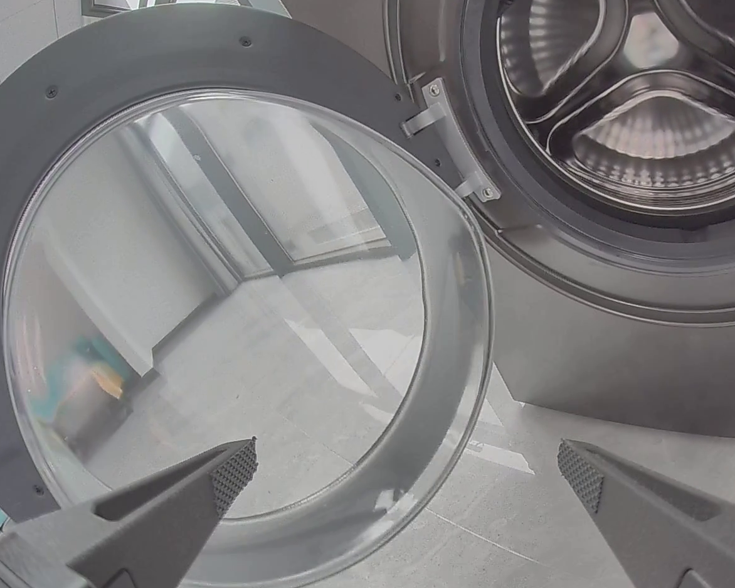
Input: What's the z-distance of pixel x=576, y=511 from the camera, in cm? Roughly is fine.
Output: approximately 35 cm
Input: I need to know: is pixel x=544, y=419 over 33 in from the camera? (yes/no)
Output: no
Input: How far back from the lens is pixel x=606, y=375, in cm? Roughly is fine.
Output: approximately 35 cm
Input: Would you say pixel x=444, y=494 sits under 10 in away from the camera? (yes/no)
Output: no
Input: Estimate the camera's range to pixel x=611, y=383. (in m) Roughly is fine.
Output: approximately 0.35 m
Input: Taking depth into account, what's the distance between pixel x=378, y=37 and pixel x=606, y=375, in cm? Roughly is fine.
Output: approximately 47 cm
